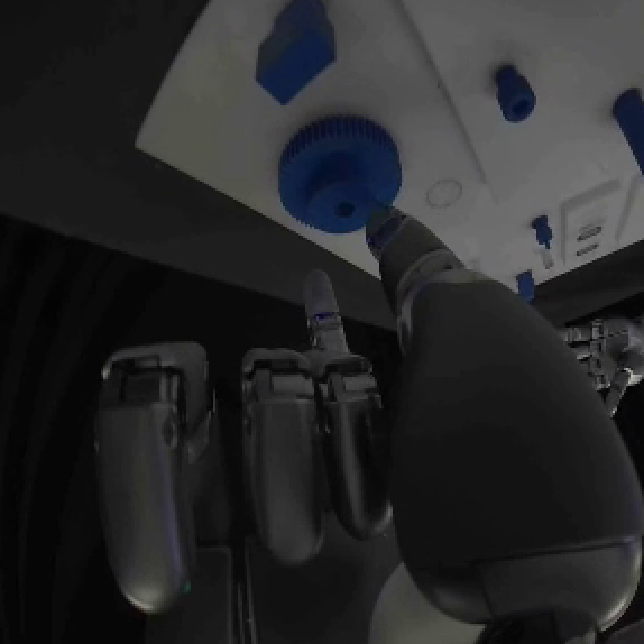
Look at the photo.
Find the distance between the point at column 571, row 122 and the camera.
About 9.7 cm from the camera.

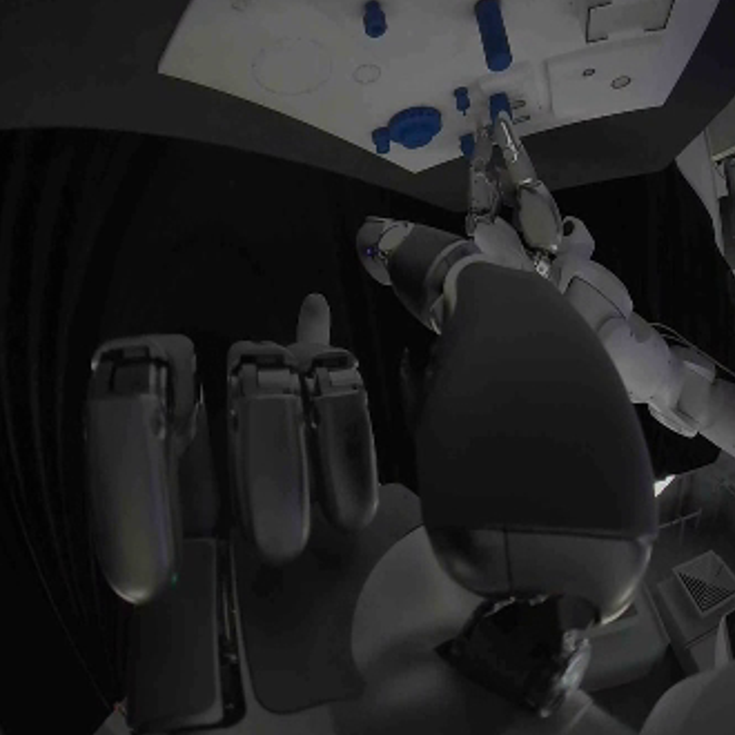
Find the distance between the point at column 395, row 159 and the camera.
About 38.2 cm from the camera.

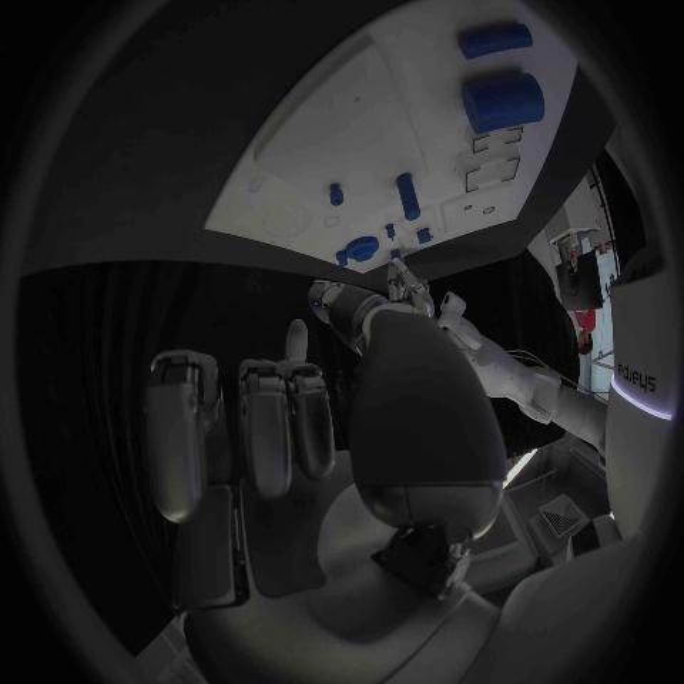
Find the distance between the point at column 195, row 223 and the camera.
About 17.5 cm from the camera.

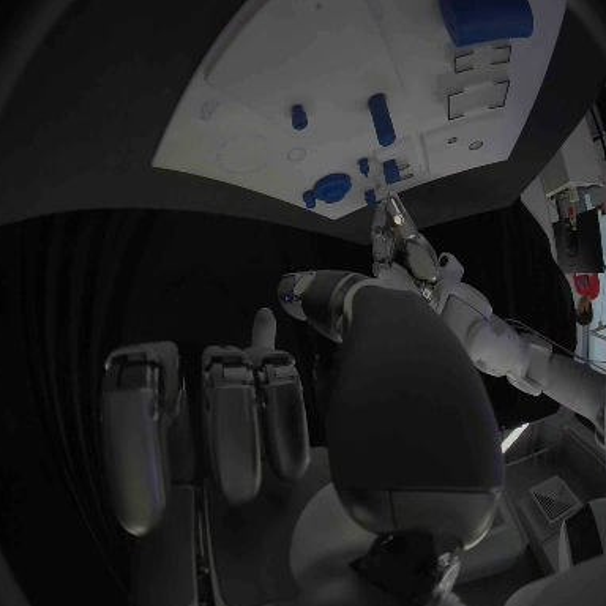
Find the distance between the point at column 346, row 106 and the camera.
About 16.4 cm from the camera.

